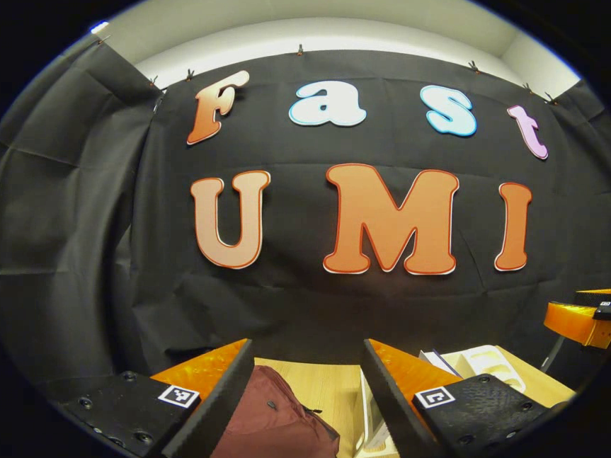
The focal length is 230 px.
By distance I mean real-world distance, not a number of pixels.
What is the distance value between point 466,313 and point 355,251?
1.471ft

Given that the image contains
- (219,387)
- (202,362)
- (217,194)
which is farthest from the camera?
(217,194)

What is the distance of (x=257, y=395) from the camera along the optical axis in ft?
1.277

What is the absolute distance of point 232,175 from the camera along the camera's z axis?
24.99 inches

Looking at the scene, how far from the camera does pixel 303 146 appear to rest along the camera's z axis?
0.595 meters

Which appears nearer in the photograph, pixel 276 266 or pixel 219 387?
pixel 219 387

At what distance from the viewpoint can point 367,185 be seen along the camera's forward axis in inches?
22.07

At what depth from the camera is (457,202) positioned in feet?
1.728

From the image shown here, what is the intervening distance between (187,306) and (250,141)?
0.668m

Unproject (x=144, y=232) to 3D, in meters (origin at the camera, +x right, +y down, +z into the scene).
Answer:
(-0.545, 0.006, 0.629)

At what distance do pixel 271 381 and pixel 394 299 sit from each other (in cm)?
41.9

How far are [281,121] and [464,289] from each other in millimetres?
793

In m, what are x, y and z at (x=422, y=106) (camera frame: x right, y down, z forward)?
(0.357, -0.434, 0.534)

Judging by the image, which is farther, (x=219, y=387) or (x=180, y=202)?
(x=180, y=202)

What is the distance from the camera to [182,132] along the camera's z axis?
678mm

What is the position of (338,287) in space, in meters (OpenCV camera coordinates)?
(0.090, 0.181, 0.600)

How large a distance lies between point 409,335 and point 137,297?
3.024 feet

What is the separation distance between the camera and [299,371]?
614mm

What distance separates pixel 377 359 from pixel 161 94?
123.6cm

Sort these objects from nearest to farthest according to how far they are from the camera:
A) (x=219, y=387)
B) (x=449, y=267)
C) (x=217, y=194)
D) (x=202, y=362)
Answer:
1. (x=219, y=387)
2. (x=202, y=362)
3. (x=449, y=267)
4. (x=217, y=194)

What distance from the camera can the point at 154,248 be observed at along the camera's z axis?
650 mm

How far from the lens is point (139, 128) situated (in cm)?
64.7

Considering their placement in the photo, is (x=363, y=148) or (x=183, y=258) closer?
(x=363, y=148)
